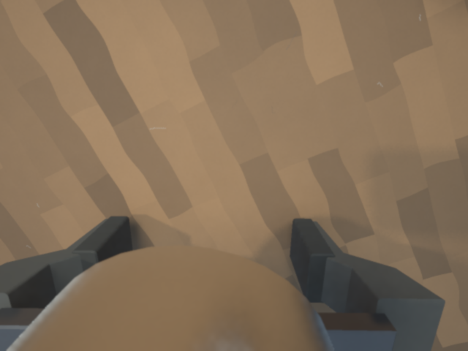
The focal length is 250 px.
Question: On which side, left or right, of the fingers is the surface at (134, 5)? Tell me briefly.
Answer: Confirmed: left.

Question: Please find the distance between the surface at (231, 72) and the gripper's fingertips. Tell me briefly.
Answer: 6.8 centimeters in a straight line.

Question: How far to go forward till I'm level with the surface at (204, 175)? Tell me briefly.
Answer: That'd be 0.6 centimeters.

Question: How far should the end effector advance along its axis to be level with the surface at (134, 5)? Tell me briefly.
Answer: About 0.6 centimeters, forward only.

